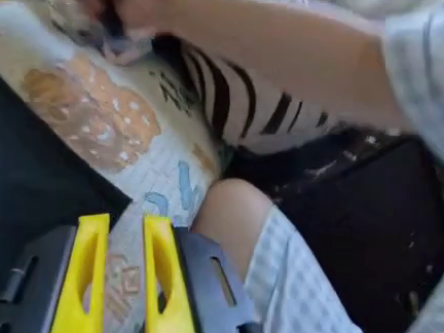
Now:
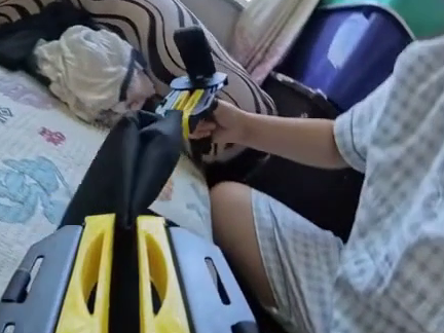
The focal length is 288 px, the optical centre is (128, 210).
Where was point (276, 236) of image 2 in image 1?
[275, 303]
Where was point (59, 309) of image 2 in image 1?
moved
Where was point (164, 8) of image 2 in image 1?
out of view
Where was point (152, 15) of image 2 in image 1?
out of view
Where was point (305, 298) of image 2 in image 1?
out of view
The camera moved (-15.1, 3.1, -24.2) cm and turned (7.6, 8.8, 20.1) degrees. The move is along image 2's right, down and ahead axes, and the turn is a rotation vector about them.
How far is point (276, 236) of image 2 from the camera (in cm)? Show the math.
In image 1: (275, 303)
Lens distortion: too large to triangulate
Depth by eye ≈ 53.3 cm
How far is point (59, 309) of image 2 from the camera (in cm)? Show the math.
In image 1: it moved, so can't triangulate
Depth by eye ≈ 7.9 cm
